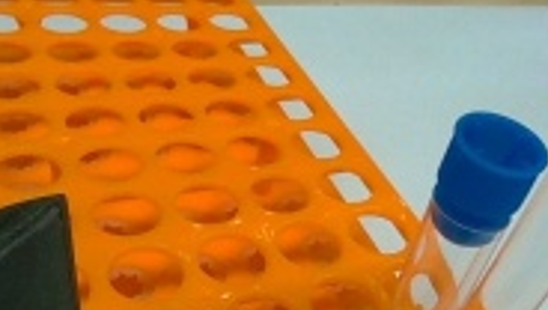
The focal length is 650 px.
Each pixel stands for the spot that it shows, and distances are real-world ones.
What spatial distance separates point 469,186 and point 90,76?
164 millimetres

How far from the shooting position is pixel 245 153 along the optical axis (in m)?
0.217

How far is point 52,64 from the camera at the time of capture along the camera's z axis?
0.236 metres

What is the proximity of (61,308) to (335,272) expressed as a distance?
4.04 inches

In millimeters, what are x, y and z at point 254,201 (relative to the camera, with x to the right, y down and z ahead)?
(-5, 14, 193)

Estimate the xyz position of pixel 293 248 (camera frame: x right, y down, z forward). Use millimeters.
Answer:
(6, 27, 184)

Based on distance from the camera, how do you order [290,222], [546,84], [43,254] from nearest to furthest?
1. [43,254]
2. [290,222]
3. [546,84]

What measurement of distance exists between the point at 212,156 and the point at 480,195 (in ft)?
0.382

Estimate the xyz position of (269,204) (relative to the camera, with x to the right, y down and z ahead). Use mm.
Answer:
(-1, 15, 201)

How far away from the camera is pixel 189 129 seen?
0.713 ft

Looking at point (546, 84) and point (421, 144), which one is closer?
point (421, 144)

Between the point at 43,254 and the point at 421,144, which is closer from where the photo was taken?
the point at 43,254

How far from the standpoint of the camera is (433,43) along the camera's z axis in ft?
1.387

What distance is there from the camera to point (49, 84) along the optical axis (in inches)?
8.85

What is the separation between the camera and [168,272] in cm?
16.9

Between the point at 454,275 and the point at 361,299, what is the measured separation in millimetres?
53

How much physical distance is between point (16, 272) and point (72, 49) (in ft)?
0.626

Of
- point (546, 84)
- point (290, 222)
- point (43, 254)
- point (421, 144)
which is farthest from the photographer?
point (546, 84)

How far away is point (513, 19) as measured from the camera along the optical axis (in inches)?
18.96

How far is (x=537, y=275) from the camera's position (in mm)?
131

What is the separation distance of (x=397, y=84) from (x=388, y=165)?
0.080m

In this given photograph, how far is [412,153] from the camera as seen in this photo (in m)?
0.313
